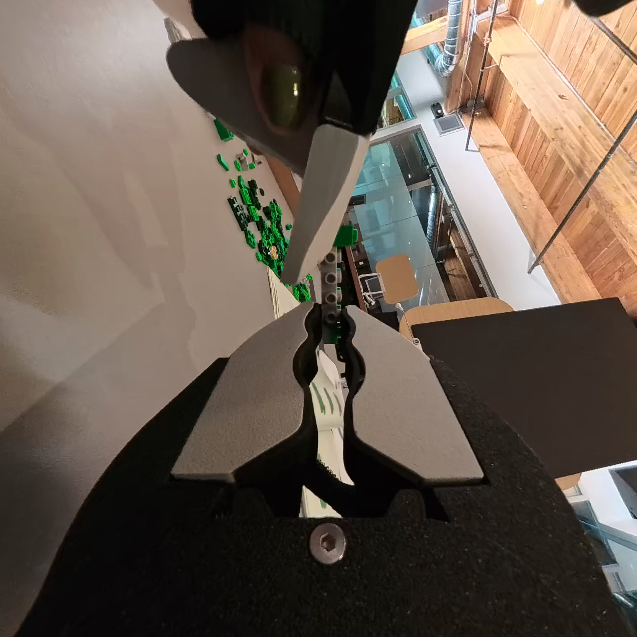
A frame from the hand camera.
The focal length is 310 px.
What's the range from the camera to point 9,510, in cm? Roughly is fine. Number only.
8
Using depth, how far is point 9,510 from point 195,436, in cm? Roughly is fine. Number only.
6
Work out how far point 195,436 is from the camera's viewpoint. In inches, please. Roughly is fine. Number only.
3
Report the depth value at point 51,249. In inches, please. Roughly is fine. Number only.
5
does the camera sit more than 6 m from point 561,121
No
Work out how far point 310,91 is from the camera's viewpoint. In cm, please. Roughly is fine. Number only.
9
